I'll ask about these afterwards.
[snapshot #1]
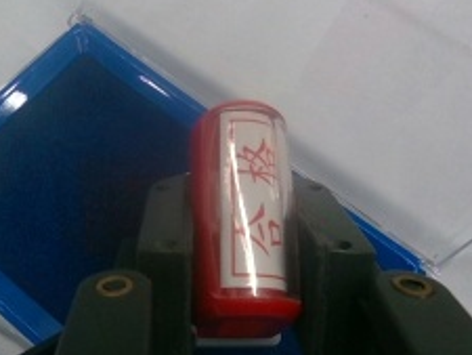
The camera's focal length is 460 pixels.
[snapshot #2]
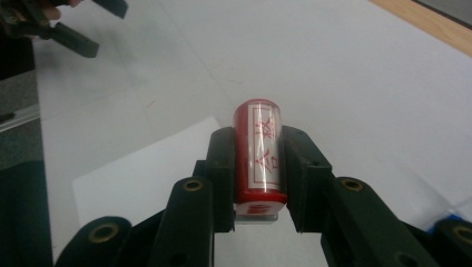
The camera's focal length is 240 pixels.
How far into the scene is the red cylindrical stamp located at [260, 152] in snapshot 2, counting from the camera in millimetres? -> about 91 mm
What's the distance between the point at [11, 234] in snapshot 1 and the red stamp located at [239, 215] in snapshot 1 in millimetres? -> about 71 mm
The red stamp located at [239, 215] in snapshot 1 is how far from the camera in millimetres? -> about 87 mm
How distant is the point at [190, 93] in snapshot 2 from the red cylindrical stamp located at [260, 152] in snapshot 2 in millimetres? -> about 214 mm
